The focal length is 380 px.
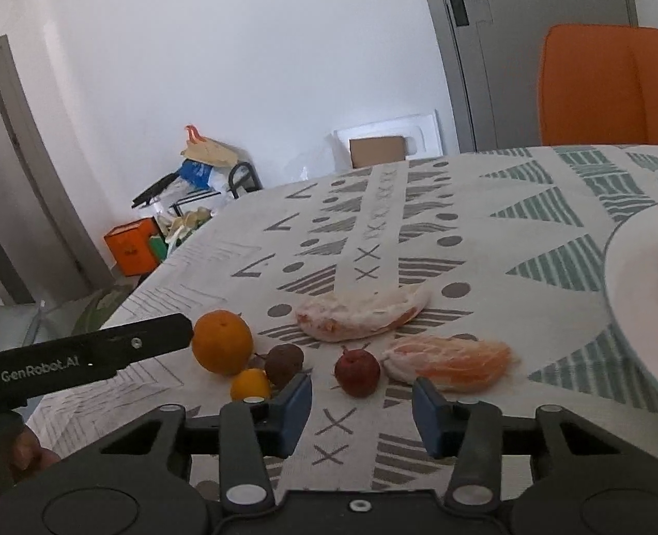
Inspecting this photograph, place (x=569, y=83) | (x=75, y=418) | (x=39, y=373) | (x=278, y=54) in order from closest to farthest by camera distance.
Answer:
(x=39, y=373) < (x=75, y=418) < (x=569, y=83) < (x=278, y=54)

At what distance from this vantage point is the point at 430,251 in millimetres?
273

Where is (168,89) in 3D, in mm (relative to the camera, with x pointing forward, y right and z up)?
(1748, -849, 931)

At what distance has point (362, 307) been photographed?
23.0cm

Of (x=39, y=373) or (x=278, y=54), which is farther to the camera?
(x=278, y=54)

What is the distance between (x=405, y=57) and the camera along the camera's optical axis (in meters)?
1.389

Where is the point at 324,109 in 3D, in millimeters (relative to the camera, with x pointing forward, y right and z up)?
(1619, -28, 701)

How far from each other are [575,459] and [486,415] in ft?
0.088

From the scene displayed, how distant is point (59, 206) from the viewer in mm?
2152

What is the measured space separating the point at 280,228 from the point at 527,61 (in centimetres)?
140.4

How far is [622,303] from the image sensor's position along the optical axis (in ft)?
0.463

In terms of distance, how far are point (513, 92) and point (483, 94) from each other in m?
0.126

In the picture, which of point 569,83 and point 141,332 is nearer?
point 141,332

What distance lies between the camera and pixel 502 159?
1.280 ft

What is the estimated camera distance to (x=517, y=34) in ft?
3.869

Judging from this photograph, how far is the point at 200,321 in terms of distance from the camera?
0.782 ft

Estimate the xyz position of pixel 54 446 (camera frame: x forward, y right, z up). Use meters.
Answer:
(0.223, -0.222, -0.134)

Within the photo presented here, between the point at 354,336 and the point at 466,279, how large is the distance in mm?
83

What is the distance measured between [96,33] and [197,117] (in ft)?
3.030

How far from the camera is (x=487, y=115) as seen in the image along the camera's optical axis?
4.619ft

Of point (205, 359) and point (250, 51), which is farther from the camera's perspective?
point (250, 51)

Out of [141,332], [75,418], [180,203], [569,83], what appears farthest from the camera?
[180,203]

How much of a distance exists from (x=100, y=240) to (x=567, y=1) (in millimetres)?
2971
